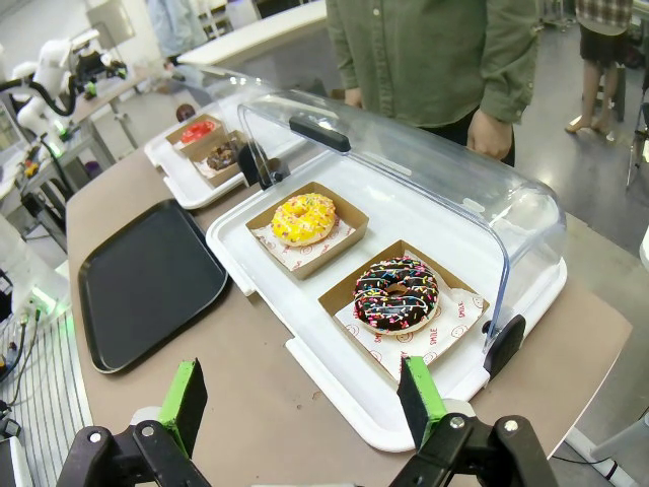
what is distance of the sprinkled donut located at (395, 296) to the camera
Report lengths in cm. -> Maybe 37.9 cm.
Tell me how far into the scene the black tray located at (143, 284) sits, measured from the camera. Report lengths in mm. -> 558 mm from the camera.
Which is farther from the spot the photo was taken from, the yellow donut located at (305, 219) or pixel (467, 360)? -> That would be the yellow donut located at (305, 219).
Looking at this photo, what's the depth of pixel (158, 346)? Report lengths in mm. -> Looks like 465 mm.
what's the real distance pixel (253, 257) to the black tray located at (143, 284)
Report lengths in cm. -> Around 20.5 cm, point to point.
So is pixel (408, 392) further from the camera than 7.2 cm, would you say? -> yes
